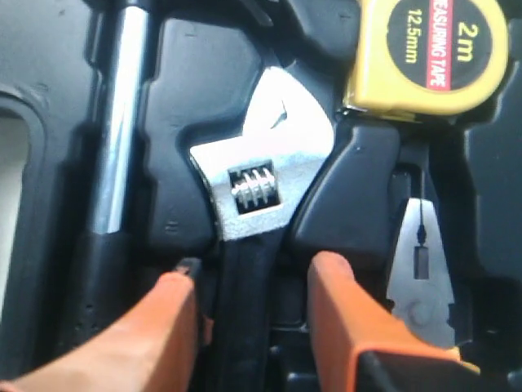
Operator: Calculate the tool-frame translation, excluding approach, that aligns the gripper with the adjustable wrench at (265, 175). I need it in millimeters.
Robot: The sideways and vertical offset from the gripper's axis to the adjustable wrench at (265, 175) is 3 mm to the right and 24 mm up.
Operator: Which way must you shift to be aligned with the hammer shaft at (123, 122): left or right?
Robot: Left, as far as I can tell.
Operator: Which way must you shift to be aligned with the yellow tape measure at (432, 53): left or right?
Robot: Right, as far as I can tell.
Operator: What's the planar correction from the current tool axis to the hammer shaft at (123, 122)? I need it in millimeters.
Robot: The sideways and vertical offset from the gripper's axis to the hammer shaft at (123, 122) is 45 mm to the left and 42 mm up.
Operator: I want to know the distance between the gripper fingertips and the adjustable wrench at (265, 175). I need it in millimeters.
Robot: 39 mm from the fingertips.
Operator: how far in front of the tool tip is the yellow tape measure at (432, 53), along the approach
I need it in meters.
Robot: Something like 0.054 m.
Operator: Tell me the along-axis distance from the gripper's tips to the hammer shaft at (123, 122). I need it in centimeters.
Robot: 3.4 cm ahead.
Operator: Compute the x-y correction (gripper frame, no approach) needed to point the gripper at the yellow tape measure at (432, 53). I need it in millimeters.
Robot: Move 65 mm to the right and 63 mm up.
